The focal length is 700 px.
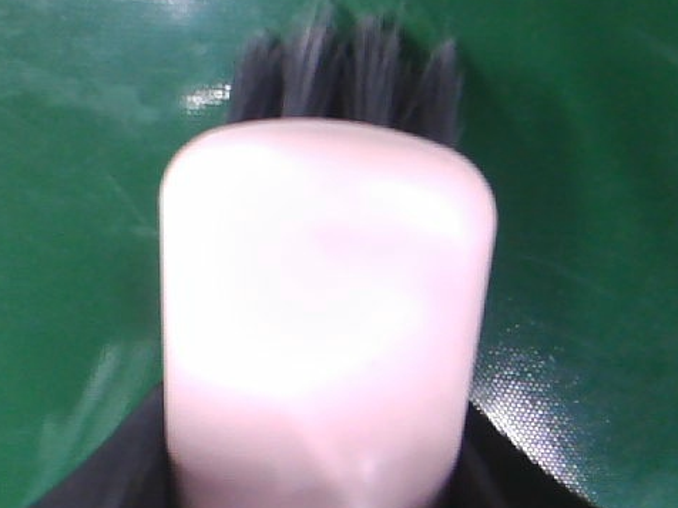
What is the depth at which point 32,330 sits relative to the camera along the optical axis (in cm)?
15.3

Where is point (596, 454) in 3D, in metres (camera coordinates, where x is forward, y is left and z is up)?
(0.157, -0.055, -0.044)

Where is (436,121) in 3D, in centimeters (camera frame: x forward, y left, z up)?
(12.2, -1.7, 2.3)

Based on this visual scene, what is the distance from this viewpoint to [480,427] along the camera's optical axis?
10.4 cm

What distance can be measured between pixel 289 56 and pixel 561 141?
0.165 feet

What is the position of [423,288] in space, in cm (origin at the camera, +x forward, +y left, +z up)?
(8.8, -1.0, -0.4)

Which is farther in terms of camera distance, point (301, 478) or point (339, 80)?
point (339, 80)

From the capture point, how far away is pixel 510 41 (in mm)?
121

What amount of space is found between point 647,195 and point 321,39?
65 millimetres

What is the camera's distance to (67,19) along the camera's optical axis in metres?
0.123

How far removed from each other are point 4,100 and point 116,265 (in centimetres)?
3.8

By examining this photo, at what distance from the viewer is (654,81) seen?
122 millimetres

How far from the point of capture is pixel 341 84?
0.119 metres

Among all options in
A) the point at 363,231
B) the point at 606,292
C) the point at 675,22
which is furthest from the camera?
the point at 606,292

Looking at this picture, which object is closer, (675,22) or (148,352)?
(675,22)

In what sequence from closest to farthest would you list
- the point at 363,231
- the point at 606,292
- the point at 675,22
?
1. the point at 363,231
2. the point at 675,22
3. the point at 606,292

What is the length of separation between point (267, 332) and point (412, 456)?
26 mm

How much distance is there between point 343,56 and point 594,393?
0.087 meters

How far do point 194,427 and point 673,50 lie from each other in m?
0.097

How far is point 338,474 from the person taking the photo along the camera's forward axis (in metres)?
0.091

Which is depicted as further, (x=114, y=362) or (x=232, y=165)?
(x=114, y=362)

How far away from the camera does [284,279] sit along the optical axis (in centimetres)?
8.6

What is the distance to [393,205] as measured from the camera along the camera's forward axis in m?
0.086
